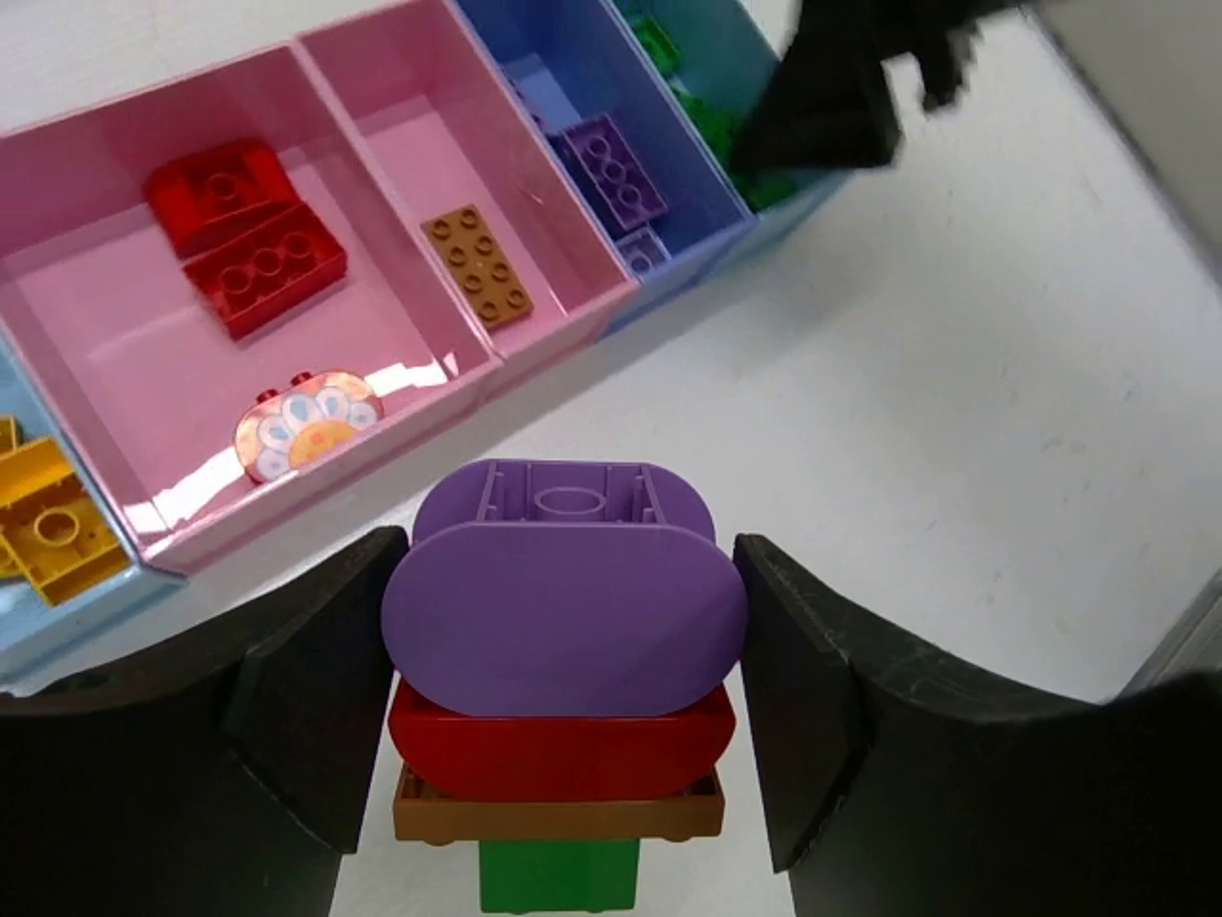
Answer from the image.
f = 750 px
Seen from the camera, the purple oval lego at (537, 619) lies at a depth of 13 cm.
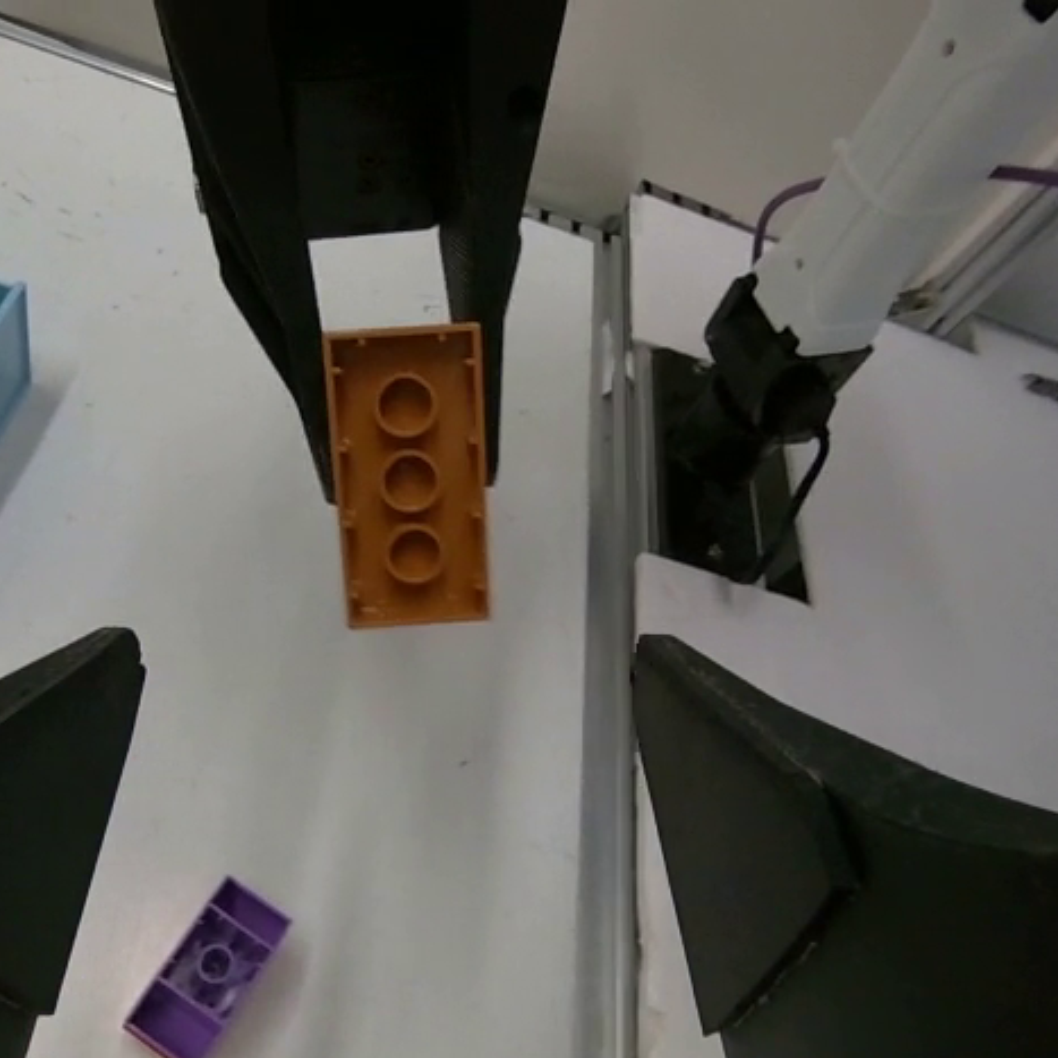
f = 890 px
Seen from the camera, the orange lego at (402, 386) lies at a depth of 18 cm.
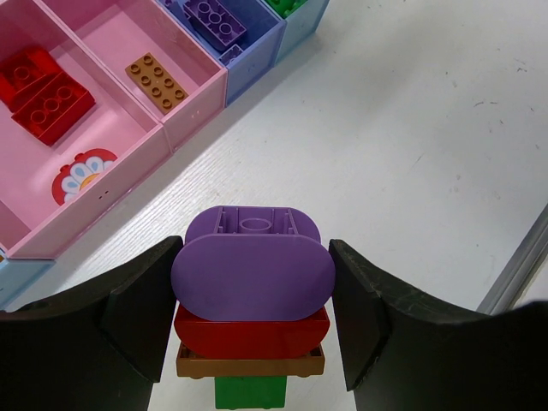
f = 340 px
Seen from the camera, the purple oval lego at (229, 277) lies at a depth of 13 cm.
